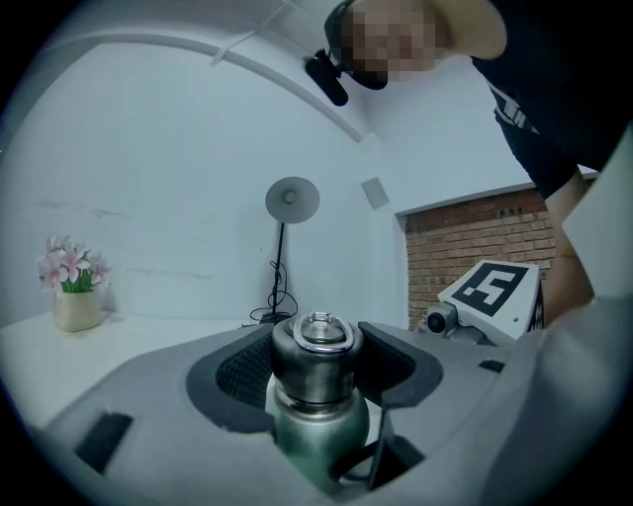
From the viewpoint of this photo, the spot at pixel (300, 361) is 6.5 centimeters away.
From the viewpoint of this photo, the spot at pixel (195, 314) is 36.3 centimeters away.
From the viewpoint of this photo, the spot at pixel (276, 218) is 41.1 centimeters away.
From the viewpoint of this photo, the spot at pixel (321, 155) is 83.0 centimeters away.
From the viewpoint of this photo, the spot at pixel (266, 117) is 59.7 centimeters away.
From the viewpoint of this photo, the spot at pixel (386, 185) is 103.5 centimeters away.
